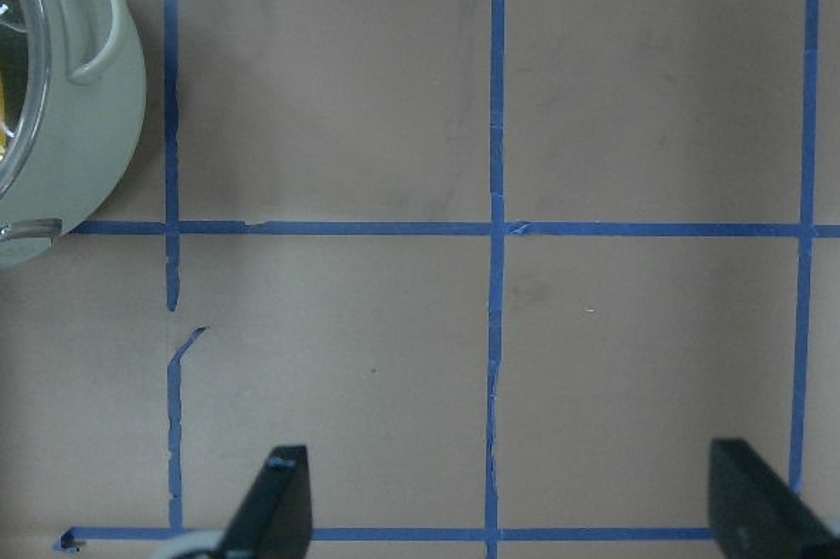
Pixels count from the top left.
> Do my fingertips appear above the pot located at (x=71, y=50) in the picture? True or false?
False.
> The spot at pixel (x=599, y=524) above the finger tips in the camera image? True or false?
False.
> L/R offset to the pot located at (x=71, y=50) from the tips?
Just about 9 in left.
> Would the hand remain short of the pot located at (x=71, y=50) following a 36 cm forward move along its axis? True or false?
False.
